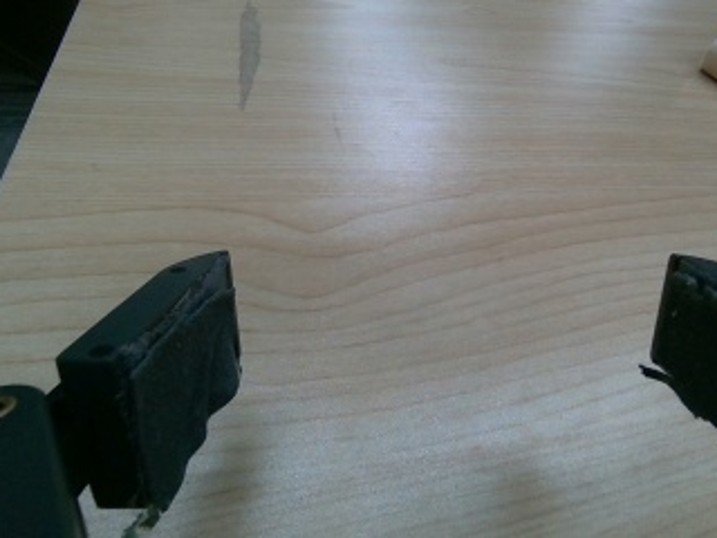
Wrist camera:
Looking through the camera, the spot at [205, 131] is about 17.8 cm away.
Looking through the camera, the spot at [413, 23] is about 24.9 cm away.
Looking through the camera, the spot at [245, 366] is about 12.3 cm away.
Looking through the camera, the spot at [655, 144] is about 20.2 cm away.
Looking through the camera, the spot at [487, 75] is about 22.5 cm away.
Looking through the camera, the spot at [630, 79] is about 23.8 cm away.
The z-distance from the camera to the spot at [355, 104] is 19.8 cm.
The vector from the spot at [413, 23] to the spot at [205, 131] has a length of 13.4 cm.
